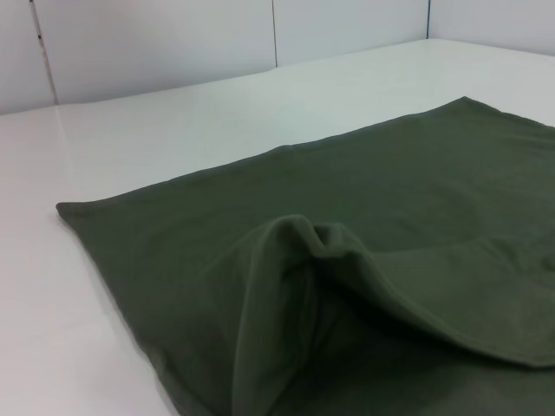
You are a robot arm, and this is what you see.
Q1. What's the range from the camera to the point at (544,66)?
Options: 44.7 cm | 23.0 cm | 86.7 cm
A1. 86.7 cm

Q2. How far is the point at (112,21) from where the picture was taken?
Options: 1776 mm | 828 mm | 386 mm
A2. 828 mm

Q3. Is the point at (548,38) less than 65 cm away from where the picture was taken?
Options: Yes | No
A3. No

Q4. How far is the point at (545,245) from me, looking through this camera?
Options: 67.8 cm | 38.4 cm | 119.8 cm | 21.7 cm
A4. 38.4 cm

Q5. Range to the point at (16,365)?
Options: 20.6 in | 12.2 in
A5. 12.2 in

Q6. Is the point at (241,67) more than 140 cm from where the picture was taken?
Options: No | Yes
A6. No

